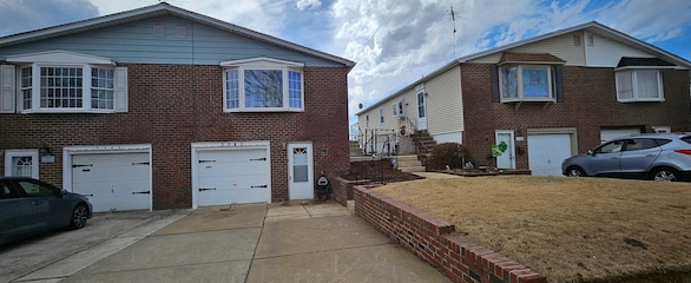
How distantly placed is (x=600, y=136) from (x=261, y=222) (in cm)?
1561

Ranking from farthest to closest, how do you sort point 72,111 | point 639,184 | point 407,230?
point 72,111
point 639,184
point 407,230

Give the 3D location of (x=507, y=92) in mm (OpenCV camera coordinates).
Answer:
(6995, -2113, 13863)

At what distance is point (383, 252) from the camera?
4.66 m

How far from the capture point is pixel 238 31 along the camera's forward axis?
10421 mm

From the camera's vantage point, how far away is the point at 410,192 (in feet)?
20.8

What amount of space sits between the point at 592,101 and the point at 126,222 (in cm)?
1858

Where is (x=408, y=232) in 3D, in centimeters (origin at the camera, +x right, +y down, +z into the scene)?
(93, 137, 472)

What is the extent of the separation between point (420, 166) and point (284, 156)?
584cm

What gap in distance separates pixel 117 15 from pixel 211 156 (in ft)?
17.1

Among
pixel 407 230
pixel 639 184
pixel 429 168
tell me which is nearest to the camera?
pixel 407 230

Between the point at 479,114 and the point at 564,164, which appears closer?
the point at 564,164

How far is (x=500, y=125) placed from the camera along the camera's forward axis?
13.6m

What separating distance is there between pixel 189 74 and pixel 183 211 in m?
4.39

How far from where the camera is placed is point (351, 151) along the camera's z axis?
18.1 metres

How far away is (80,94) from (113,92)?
2.86ft

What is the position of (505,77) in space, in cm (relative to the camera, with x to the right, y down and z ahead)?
(691, -279, 1390)

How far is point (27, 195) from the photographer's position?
6003mm

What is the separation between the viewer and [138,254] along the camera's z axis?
5.07 meters

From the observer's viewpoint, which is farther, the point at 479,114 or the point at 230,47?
the point at 479,114

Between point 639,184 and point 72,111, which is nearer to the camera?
point 639,184

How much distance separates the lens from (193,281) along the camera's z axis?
152 inches

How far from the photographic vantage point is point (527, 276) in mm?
2594
